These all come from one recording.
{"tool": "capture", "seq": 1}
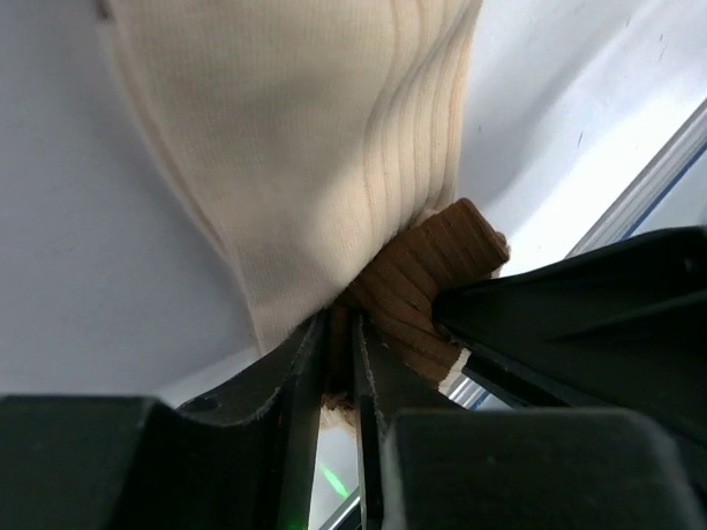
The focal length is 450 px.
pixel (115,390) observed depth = 11.4 centimetres.
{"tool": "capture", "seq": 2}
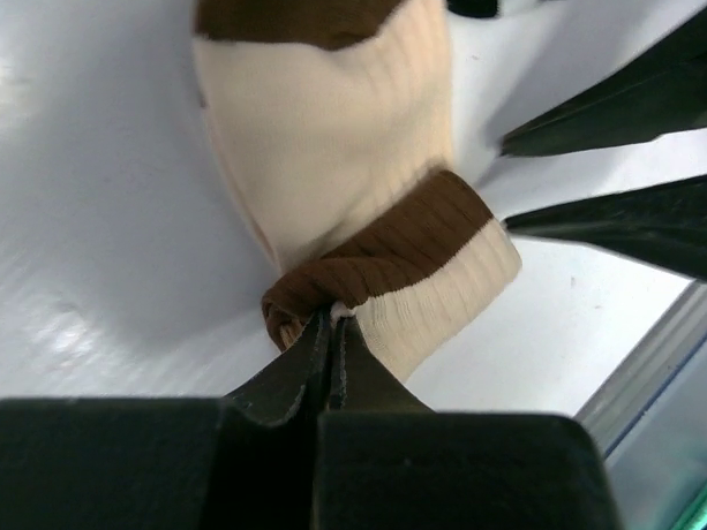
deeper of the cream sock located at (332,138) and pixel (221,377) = Pixel (221,377).
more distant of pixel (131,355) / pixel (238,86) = Pixel (131,355).
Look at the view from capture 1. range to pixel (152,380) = 12.1 centimetres.
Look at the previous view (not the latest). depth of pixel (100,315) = 9.8 centimetres.
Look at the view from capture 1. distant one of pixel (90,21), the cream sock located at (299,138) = The cream sock located at (299,138).
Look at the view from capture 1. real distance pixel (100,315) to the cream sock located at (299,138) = 5.8 centimetres.
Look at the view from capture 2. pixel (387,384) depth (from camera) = 8.6 centimetres.
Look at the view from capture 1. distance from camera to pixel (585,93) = 18.7 centimetres.
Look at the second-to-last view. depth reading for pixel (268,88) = 8.3 centimetres.
